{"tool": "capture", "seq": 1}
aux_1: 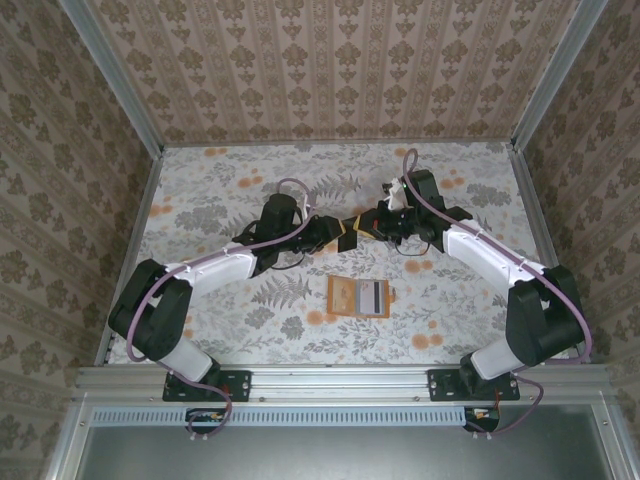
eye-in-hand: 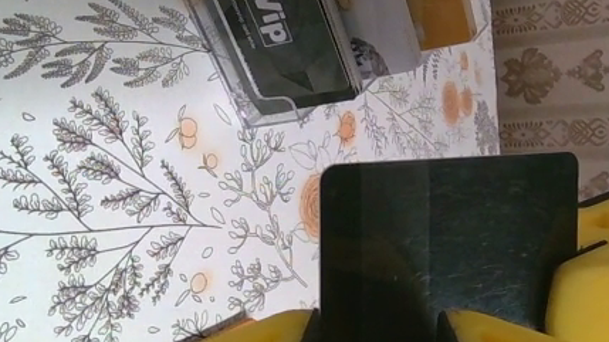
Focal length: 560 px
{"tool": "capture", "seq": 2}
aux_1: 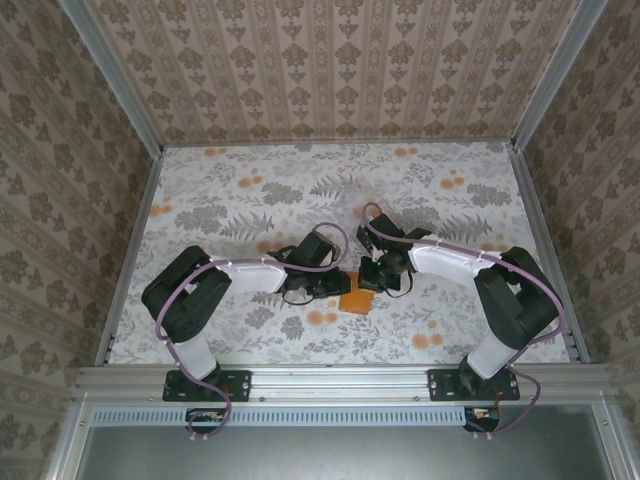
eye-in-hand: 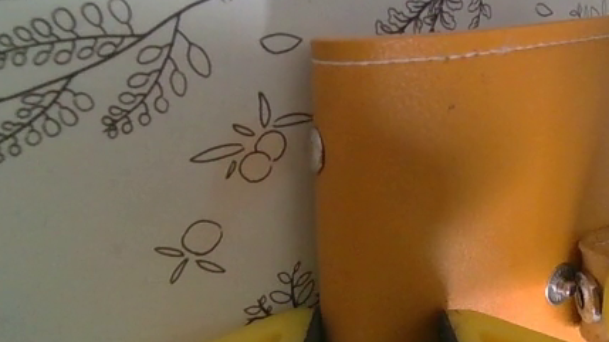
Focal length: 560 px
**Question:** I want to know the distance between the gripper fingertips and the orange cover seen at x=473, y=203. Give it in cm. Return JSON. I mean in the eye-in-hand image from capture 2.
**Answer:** {"result_cm": 2.8}

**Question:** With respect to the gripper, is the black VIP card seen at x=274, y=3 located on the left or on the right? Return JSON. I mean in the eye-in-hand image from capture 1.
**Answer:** {"result": "left"}

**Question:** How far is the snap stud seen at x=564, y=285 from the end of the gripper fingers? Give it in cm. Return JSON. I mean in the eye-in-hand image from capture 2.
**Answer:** {"result_cm": 3.9}

